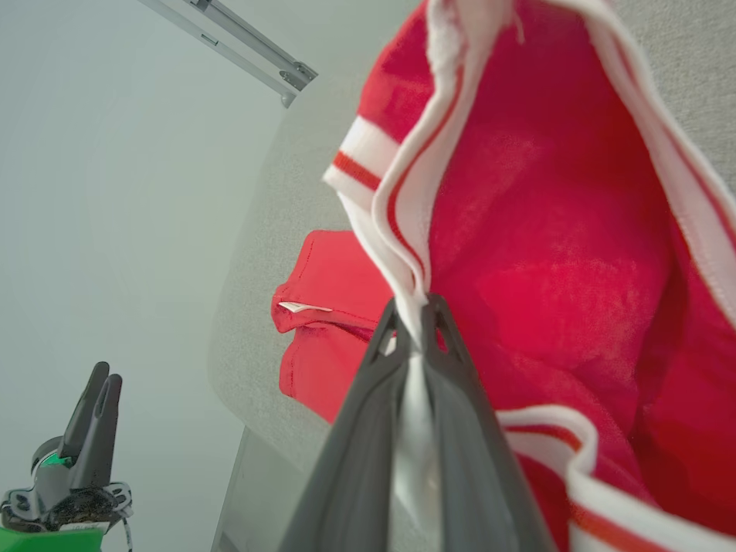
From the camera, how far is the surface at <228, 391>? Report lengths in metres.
Estimated at 0.467 metres.
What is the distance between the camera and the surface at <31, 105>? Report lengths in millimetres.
About 729 millimetres.
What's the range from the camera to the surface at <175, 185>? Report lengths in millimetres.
Maybe 892 millimetres.
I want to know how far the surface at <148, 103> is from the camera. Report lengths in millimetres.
Its depth is about 844 millimetres.
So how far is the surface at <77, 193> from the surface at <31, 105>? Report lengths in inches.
The distance is about 6.7 inches.
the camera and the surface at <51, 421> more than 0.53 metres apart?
Yes.
